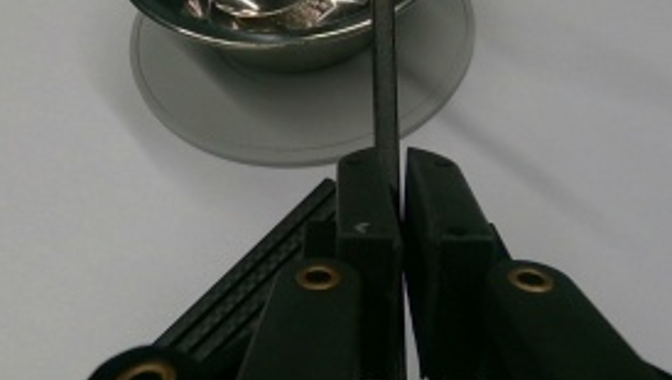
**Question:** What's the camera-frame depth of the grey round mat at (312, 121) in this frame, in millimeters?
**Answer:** 218 mm

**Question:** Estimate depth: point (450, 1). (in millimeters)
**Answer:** 248 mm

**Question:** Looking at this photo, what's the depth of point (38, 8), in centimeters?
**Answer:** 26.4 cm

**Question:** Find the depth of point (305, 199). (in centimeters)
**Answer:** 20.0 cm

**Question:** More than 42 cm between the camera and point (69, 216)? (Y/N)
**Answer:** N

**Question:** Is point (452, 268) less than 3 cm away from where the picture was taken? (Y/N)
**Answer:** N

